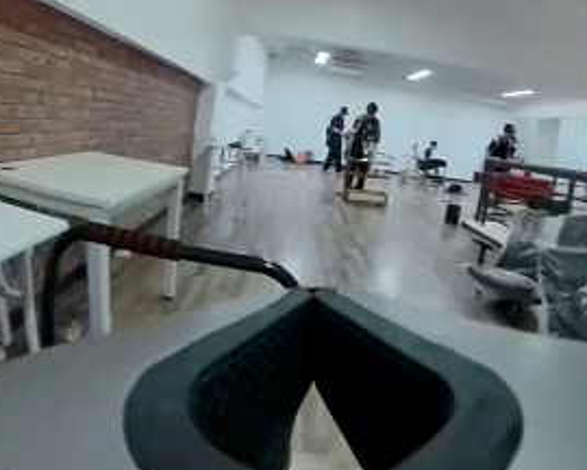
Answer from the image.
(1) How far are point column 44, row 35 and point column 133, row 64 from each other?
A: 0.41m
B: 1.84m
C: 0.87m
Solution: C: 0.87m
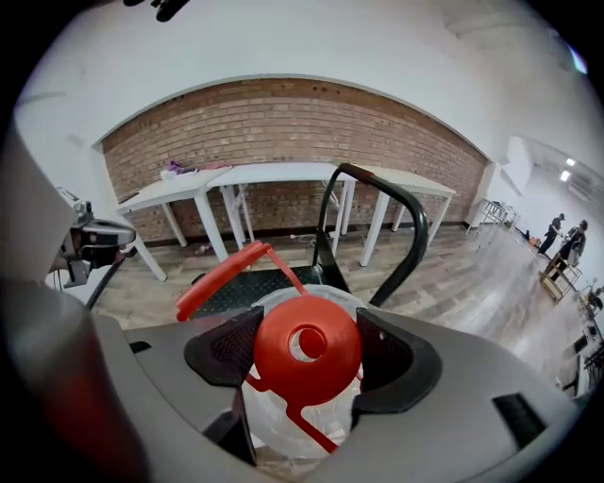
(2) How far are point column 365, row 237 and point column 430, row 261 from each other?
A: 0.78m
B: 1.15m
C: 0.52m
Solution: A: 0.78m
